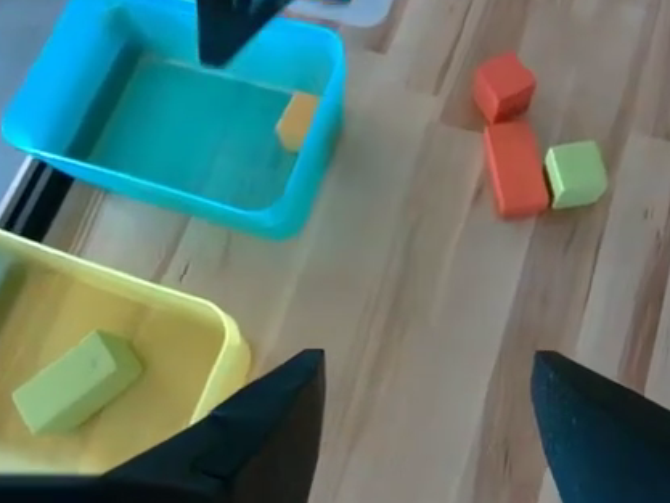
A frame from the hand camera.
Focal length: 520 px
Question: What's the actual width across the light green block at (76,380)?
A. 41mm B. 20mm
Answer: A

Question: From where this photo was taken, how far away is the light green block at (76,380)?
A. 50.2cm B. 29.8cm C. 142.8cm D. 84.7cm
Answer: B

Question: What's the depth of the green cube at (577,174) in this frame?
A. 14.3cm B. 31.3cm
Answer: B

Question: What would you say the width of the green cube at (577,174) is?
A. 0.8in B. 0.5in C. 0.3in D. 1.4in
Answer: D

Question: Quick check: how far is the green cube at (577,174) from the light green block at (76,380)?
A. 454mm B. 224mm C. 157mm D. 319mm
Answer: D

